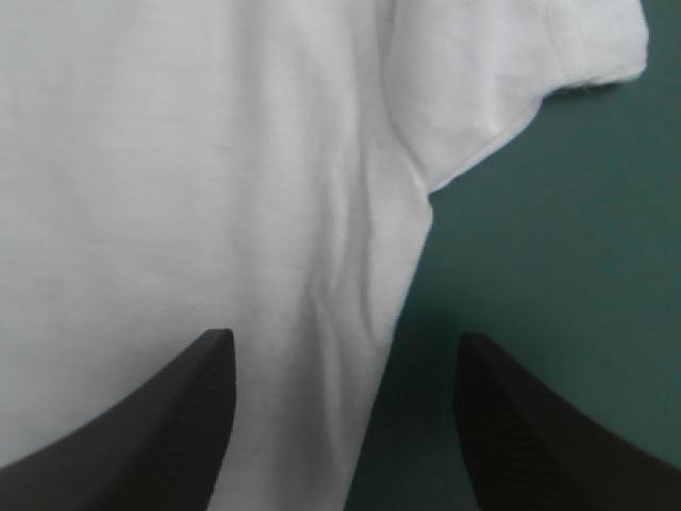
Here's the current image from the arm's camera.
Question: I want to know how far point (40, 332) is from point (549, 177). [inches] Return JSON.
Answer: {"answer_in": 5.6}

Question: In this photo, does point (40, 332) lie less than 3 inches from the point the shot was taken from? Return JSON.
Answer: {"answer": false}

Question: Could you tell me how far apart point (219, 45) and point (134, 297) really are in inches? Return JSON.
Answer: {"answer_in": 2.8}

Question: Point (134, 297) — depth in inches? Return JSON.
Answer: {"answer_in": 5.6}

